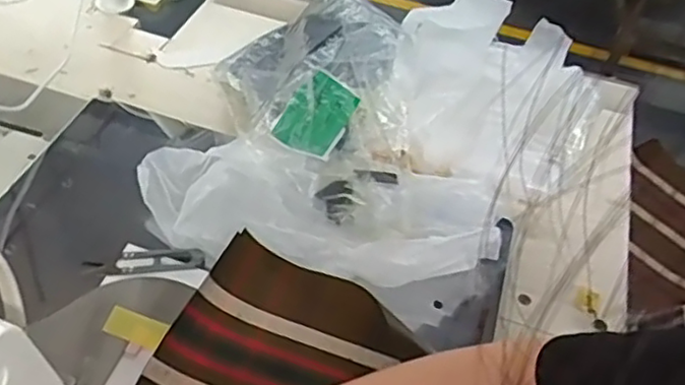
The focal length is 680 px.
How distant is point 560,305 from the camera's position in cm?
62.7

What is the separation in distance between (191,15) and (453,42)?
0.344m

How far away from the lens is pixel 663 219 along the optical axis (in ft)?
3.961

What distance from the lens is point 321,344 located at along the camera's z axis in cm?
54.5

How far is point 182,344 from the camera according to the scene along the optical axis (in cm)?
51.4

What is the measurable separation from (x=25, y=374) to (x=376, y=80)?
0.484m

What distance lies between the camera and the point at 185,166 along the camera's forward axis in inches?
24.05

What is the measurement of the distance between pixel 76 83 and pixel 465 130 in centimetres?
42.8

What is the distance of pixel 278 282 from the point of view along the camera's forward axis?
1.856ft

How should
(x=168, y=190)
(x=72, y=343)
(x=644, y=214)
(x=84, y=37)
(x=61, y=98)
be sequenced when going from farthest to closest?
1. (x=644, y=214)
2. (x=84, y=37)
3. (x=61, y=98)
4. (x=168, y=190)
5. (x=72, y=343)

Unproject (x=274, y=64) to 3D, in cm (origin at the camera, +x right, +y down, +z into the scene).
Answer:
(-7.0, -13.2, 69.6)

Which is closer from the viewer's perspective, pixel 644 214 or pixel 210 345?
pixel 210 345

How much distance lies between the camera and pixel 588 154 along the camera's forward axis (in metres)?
0.753

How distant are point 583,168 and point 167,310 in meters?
0.460

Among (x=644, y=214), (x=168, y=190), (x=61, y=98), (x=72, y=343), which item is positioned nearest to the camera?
(x=72, y=343)

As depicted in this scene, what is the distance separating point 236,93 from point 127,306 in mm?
230

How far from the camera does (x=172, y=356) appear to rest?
509 millimetres

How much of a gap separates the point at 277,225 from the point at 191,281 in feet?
0.287

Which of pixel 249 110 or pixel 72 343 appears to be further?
pixel 249 110

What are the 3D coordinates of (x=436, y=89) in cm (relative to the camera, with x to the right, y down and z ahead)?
(9.7, -10.6, 70.6)

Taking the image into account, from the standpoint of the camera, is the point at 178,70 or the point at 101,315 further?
the point at 178,70

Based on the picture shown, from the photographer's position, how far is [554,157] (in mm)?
724

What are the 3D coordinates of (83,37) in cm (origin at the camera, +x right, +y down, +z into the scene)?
(-30.9, -18.6, 79.8)
